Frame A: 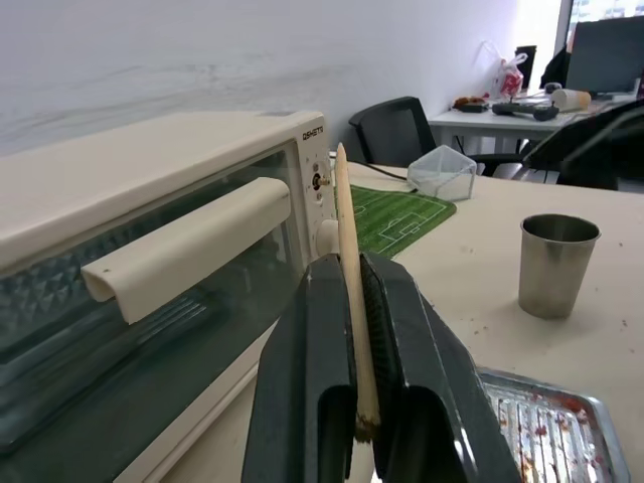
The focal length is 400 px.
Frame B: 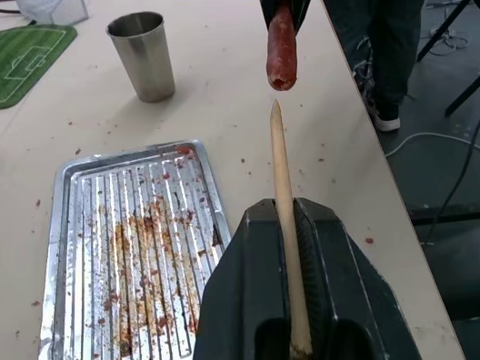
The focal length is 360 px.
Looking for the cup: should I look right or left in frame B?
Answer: left
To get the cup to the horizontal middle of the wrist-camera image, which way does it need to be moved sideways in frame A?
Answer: left
